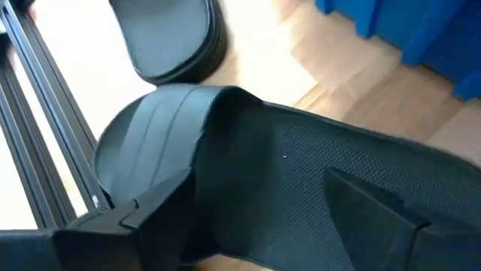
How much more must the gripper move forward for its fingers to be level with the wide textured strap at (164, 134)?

approximately 2.3 centimetres

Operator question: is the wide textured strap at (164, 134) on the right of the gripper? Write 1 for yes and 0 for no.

0

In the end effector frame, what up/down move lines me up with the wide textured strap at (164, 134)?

1.4 centimetres up

